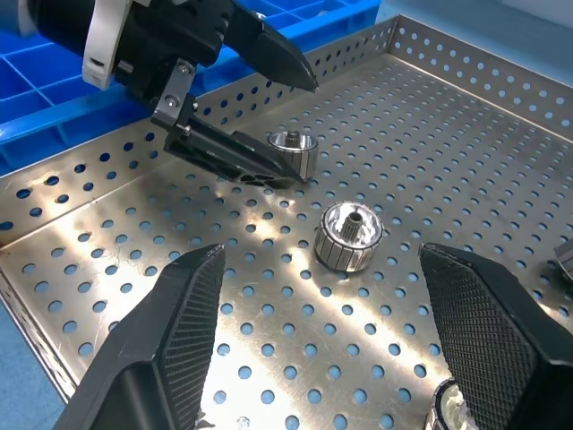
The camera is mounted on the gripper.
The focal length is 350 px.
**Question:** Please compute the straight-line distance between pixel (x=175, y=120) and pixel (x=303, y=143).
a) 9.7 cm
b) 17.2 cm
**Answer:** a)

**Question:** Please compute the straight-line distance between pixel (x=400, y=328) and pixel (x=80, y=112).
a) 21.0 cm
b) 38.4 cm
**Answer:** a)

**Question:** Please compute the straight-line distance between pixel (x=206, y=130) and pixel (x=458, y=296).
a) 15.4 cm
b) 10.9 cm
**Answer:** a)

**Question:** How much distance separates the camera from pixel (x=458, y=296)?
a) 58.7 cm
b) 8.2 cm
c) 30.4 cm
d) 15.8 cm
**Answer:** b)

